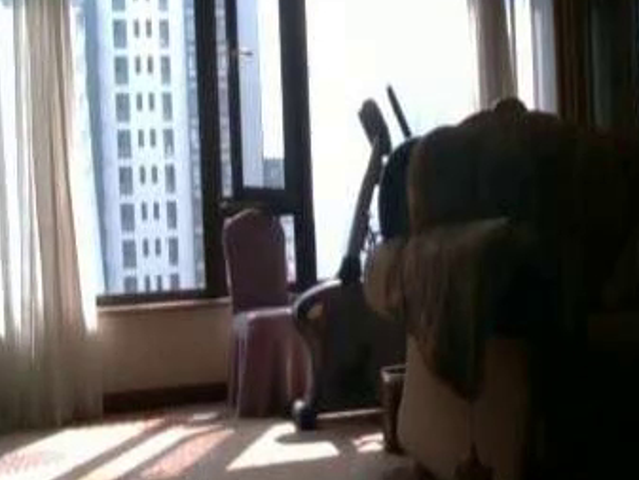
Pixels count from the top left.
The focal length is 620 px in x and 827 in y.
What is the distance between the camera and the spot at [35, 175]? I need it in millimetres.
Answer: 3479 millimetres
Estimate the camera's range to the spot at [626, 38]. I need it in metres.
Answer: 3.721 metres
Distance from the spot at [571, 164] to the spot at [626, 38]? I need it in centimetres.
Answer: 201.5 centimetres
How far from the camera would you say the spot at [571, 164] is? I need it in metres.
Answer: 2.103 metres
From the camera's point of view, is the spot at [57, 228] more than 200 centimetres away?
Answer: yes
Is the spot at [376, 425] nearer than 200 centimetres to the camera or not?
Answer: no
